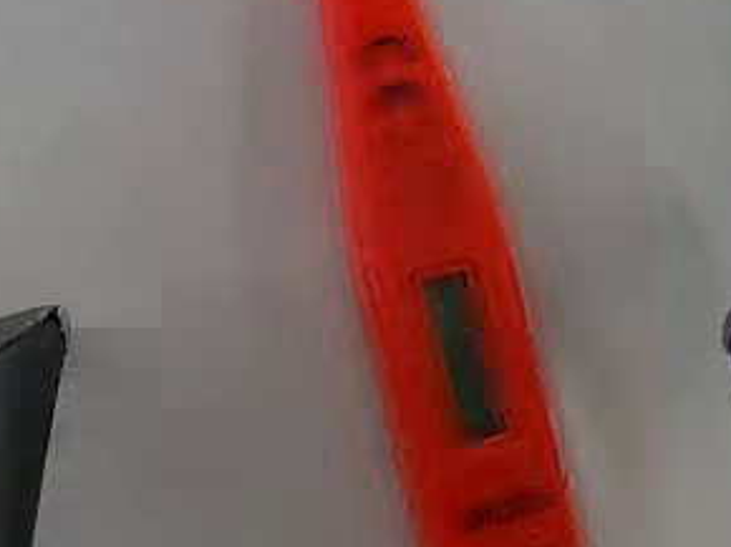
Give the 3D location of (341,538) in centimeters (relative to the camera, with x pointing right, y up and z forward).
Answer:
(-0.3, -3.0, 11.0)

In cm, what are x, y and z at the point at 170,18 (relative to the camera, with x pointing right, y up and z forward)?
(-2.1, 2.7, 10.6)

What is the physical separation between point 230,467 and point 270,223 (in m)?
0.03

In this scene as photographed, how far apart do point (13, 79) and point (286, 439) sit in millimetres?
48

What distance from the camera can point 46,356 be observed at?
0.10 metres

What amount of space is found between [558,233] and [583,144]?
11 mm

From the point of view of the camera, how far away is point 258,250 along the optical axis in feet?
0.35

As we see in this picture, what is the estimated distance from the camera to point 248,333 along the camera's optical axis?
0.354 ft

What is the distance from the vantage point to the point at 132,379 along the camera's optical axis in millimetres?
105

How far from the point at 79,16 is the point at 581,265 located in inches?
2.44

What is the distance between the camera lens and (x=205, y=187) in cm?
10.7

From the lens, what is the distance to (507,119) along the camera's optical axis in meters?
0.11

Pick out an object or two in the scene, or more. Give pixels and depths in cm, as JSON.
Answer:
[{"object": "orange tester pen", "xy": [439, 291], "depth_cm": 10.2}]

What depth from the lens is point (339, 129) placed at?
106mm

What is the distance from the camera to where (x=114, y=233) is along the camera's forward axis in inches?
4.14
